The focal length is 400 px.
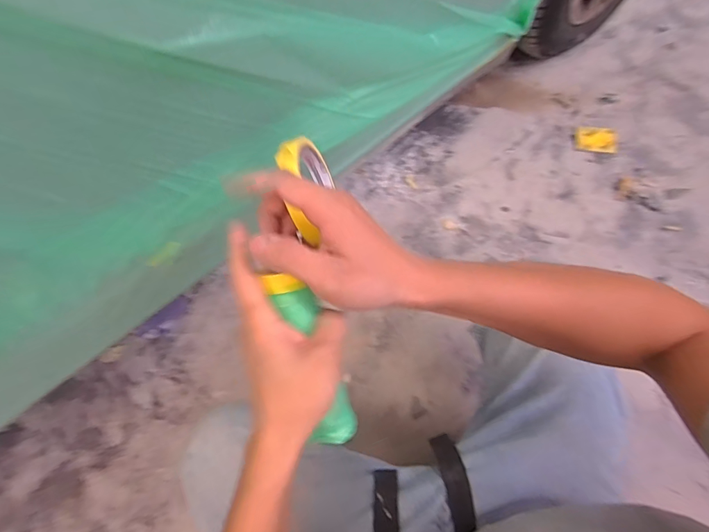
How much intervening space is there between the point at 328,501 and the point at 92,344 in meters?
0.397

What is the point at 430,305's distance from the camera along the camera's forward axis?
30.9cm

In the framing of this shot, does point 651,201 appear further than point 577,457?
Yes

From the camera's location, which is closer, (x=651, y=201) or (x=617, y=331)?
(x=617, y=331)

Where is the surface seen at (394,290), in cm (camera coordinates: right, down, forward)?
(2.9, 1.8, 29.4)

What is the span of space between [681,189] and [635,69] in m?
0.459

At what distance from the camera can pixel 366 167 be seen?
1.060 meters

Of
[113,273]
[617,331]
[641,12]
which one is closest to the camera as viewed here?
[617,331]

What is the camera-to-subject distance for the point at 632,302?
31.0 centimetres

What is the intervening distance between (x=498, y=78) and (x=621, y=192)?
0.469 meters

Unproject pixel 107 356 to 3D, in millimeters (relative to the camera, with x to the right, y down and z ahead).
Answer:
(-544, 201, 915)

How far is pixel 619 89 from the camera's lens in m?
1.143

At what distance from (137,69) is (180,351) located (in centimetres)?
70.8

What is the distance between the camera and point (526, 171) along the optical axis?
3.454 feet

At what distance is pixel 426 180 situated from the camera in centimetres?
104.5

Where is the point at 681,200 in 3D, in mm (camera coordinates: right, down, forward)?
(823, -165, 989)

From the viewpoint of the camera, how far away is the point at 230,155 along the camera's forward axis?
1.641 feet

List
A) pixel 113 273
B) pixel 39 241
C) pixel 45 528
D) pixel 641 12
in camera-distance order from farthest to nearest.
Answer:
1. pixel 641 12
2. pixel 45 528
3. pixel 113 273
4. pixel 39 241

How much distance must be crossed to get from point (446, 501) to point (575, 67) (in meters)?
1.244

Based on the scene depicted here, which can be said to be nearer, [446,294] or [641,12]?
[446,294]

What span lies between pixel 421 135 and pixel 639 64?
0.745m

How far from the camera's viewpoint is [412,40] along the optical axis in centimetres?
58.4

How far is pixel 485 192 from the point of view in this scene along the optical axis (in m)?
1.030
